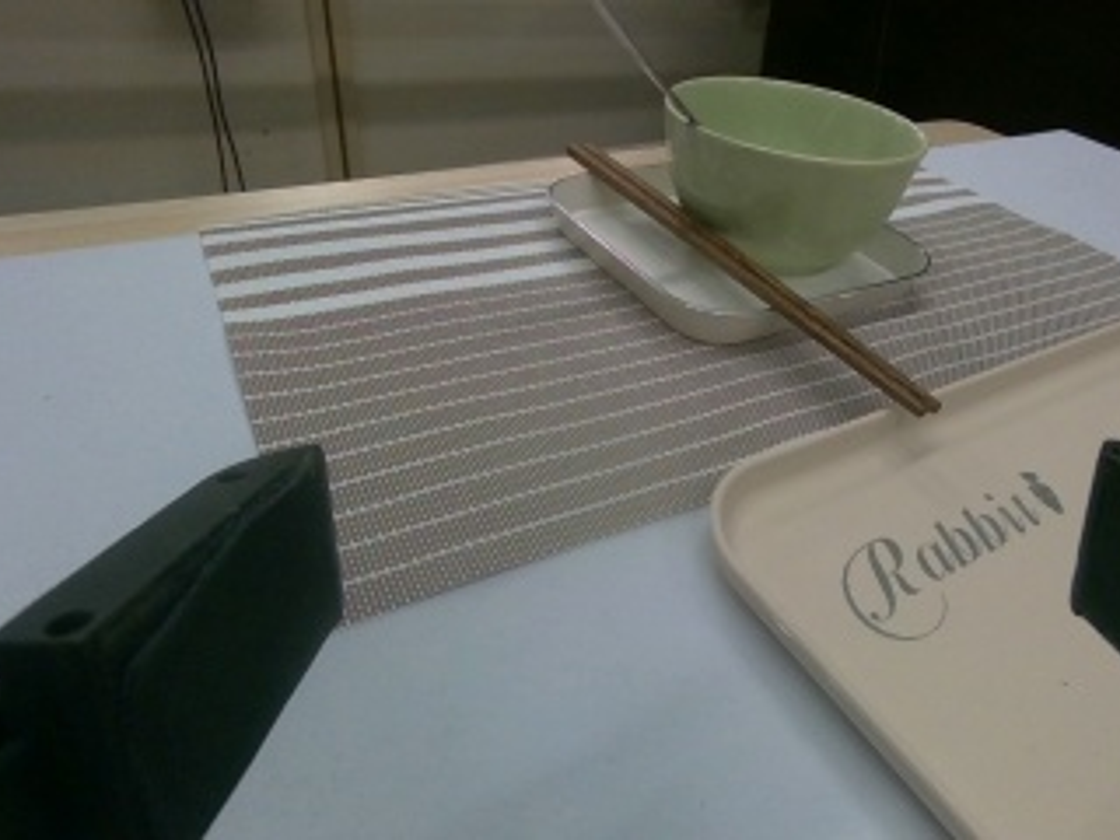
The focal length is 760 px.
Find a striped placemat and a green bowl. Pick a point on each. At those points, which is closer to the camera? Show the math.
Striped placemat: at (530, 425), depth ≈ 25.9 cm
Green bowl: at (785, 127), depth ≈ 39.6 cm
Compare the depths: 25.9 < 39.6
Answer: striped placemat
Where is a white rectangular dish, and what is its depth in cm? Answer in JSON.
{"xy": [981, 687], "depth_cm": 19.1}
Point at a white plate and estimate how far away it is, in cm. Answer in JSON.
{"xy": [705, 302], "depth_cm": 33.0}
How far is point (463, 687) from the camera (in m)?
0.179
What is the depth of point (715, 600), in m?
0.207
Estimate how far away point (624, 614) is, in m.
0.200
